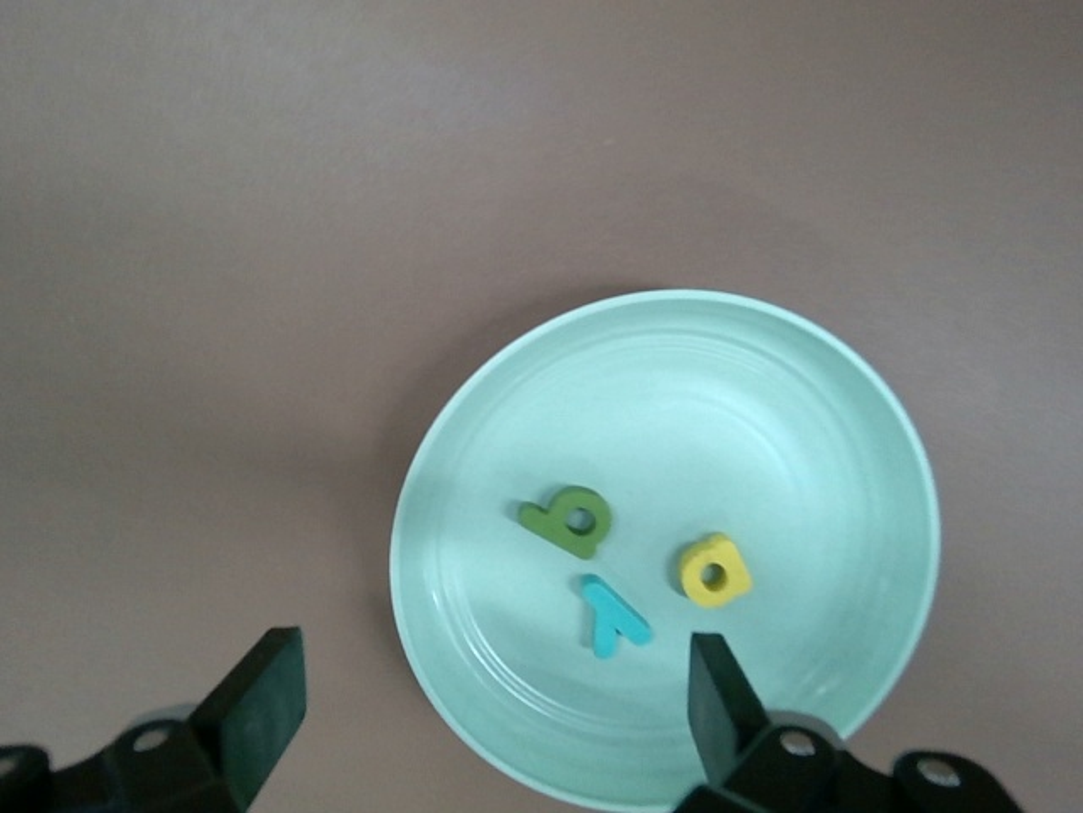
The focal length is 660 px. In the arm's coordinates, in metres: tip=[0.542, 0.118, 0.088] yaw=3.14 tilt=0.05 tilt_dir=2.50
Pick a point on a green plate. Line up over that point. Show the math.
Green plate: pixel (708, 410)
Going straight down, the gripper lands at: (506, 533)
Offset right in the picture ≈ 0.077 m
Offset up in the picture ≈ 0.045 m
Picture right, in the arm's axes = (cos(yaw), sin(yaw)) = (cos(3.14), sin(3.14)) = (-1.000, 0.002)
Picture up, in the arm's axes = (-sin(yaw), cos(yaw)) = (-0.002, -1.000)
Move = offset right * picture right + offset up * picture up = 0.077 * (-1.000, 0.002) + 0.045 * (-0.002, -1.000) = (-0.077, -0.045) m
Goal = tip + move = (0.542, 0.118) + (-0.077, -0.045) = (0.465, 0.073) m
Length of the move = sqrt((-0.077)^2 + (-0.045)^2) = 0.089 m
Lined up before the move (within 0.02 m)? 0.089 >= 0.02, so no
